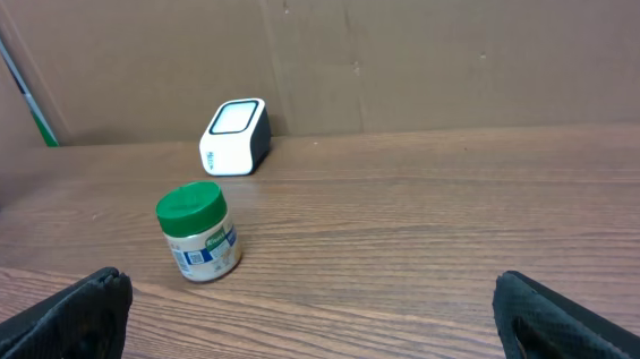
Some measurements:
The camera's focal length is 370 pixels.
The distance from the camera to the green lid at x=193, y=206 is 0.351 m.
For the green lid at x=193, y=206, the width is 0.063 m.
